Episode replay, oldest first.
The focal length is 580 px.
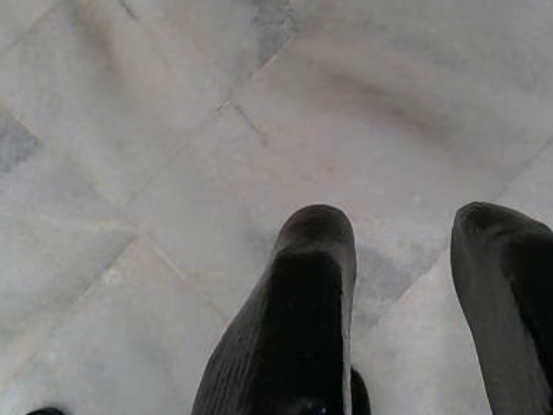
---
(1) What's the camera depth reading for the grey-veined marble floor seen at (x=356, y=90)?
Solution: Close to 70.8 centimeters.
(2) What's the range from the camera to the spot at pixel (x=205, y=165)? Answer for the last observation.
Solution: It's roughly 71.8 centimeters from the lens.
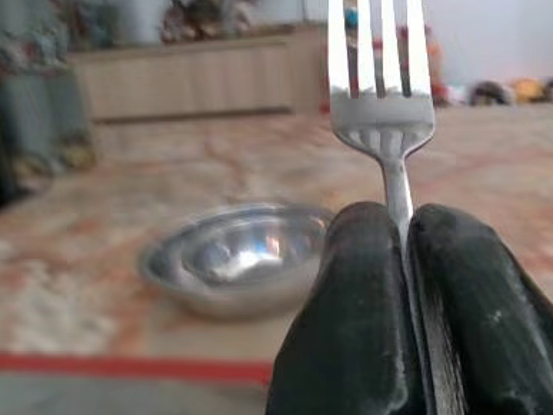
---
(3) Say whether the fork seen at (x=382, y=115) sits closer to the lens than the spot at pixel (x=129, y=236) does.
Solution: Yep.
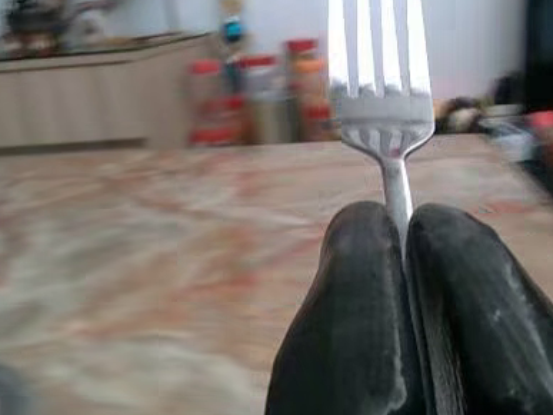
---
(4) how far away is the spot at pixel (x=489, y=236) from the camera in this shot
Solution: Its depth is about 7.7 centimeters.
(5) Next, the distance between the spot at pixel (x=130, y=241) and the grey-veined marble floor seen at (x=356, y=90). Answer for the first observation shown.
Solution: 33.0 centimeters
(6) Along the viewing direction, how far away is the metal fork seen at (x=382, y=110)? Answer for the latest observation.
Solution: Looks like 12.2 centimeters.
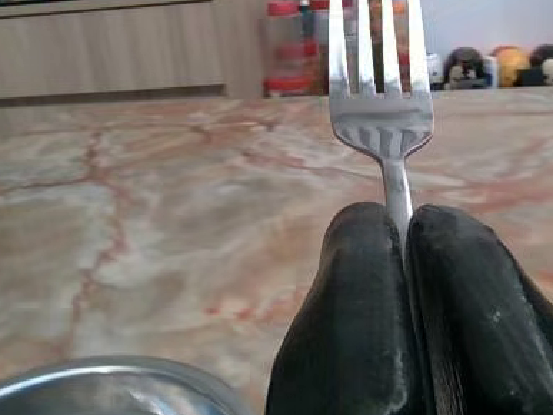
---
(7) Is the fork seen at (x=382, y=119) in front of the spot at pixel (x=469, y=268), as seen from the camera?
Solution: Nope.
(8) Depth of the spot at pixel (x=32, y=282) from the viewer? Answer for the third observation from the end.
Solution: I'd say 56.8 centimeters.
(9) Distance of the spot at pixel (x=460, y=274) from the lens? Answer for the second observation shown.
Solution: The depth is 7.0 centimeters.
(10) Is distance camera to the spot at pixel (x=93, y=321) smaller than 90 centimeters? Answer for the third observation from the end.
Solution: Yep.
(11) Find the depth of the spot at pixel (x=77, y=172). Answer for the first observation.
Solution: Estimated at 74.2 centimeters.
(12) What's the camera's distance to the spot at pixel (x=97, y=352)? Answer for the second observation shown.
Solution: Roughly 43.3 centimeters.
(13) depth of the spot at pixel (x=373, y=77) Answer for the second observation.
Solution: That's 12.9 centimeters.
